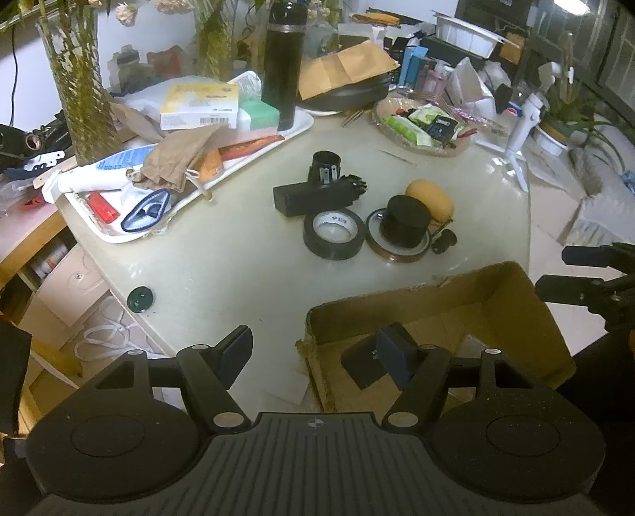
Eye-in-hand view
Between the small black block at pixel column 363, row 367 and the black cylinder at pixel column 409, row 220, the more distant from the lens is the black cylinder.
